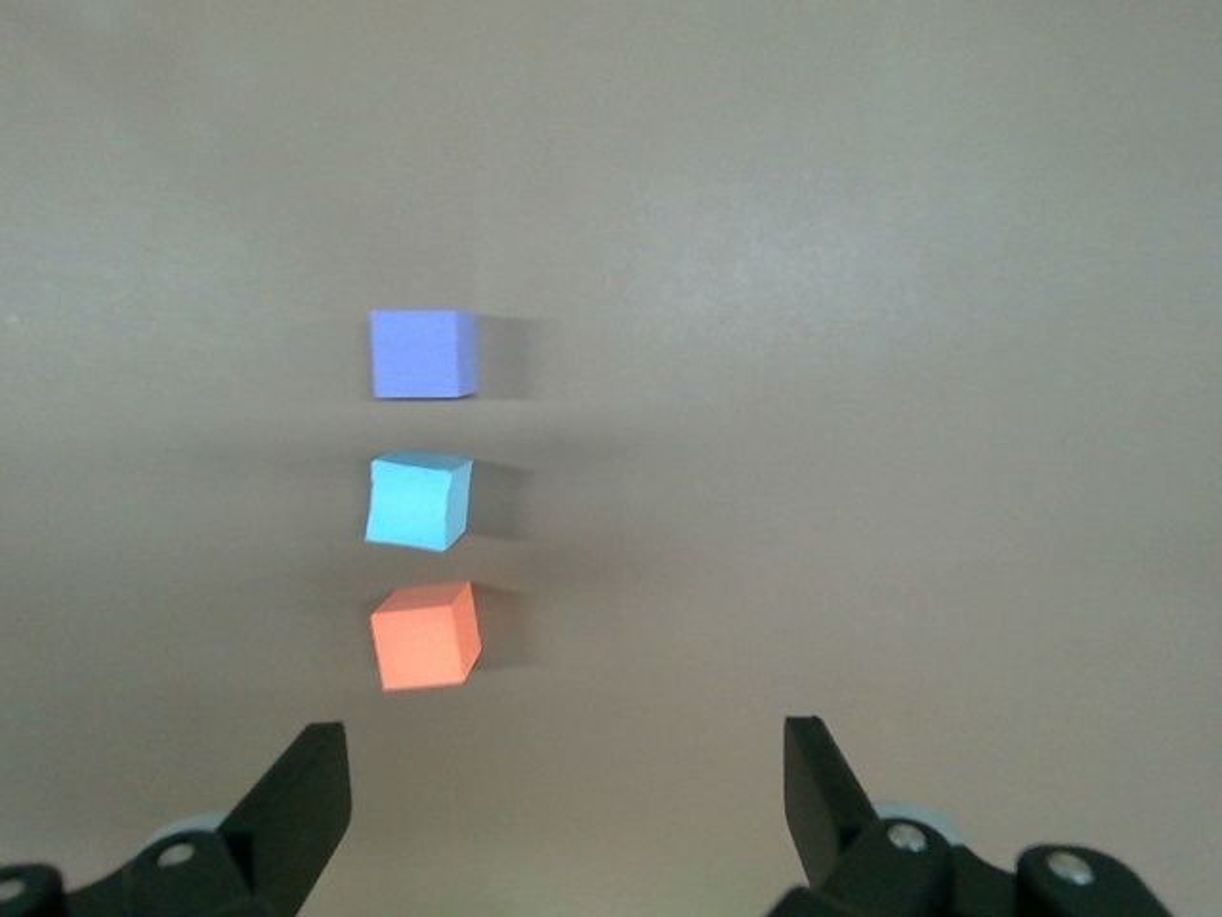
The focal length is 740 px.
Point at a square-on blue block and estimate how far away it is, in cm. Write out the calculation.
Location: (422, 488)
Endpoints: (370, 495), (467, 505)
Apparent size = sqrt((467 - 370)^2 + (505 - 495)^2) = 98 px
Real size ≈ 7.2 cm
Distance from the camera = focal length * real size / apparent size = 740 * 7.2 / 98 = 54.4 cm
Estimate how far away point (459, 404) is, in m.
0.576
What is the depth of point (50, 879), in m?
0.097
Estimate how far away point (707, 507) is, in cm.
58.1
